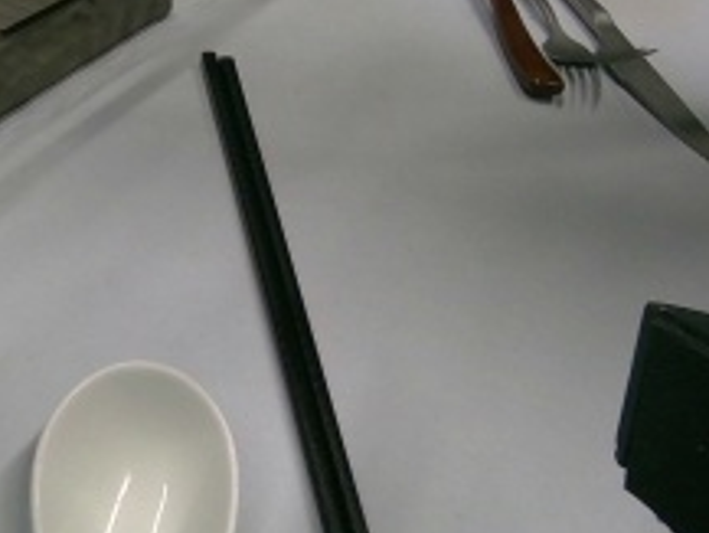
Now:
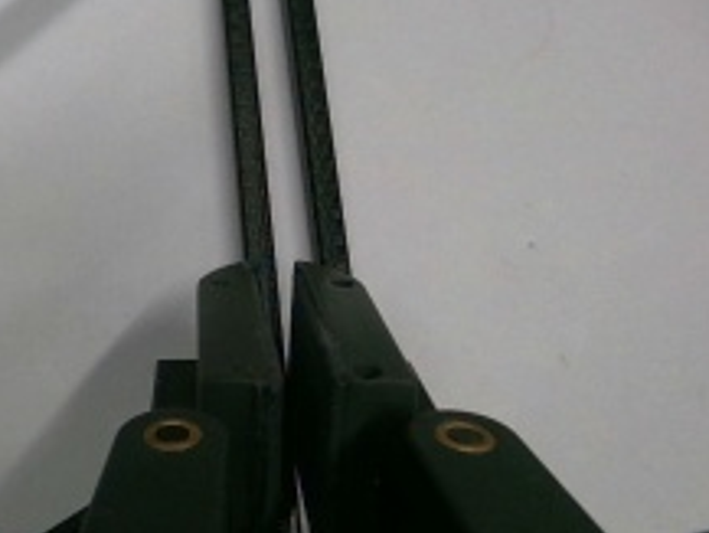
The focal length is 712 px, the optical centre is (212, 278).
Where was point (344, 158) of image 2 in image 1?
[285, 170]
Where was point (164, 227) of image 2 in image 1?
[194, 198]
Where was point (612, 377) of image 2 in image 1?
[438, 255]
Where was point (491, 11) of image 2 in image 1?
[360, 107]
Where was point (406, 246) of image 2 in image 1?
[322, 205]
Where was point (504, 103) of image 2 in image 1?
[370, 145]
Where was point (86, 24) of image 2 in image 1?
[142, 118]
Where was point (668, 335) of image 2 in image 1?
[467, 238]
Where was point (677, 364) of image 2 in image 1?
[474, 250]
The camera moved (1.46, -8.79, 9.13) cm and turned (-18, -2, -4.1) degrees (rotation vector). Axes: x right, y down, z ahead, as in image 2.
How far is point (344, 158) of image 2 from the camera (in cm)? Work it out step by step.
Same point in image 1: (285, 170)
Lens distortion: small
With the camera's turn undone = (285, 170) rotated by (18, 2, 4.1) degrees = (336, -72)
Shift in y = -72 - 158 = -230 px
Pixels from centre = -72 - 278 = -350 px
Depth = (focal length × move down - pixels from centre × move ahead) / shift = (712 × (-8.79) - (-350) × 9.13) / (-230) = (-6258.48 - (-3195.5)) / (-230) = -3062.98 / (-230) = 13.3 cm
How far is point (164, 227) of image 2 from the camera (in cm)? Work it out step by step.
Same point in image 1: (194, 198)
Lens distortion: small
With the camera's turn undone = (194, 198) rotated by (18, 2, 4.1) degrees = (233, -45)
Shift in y = -45 - 227 = -272 px
Pixels from centre = -45 - 278 = -323 px
Depth = (focal length × move down - pixels from centre × move ahead) / shift = (712 × (-8.79) - (-323) × 9.13) / (-272) = (-6258.48 - (-2948.99)) / (-272) = -3309.49 / (-272) = 12.2 cm
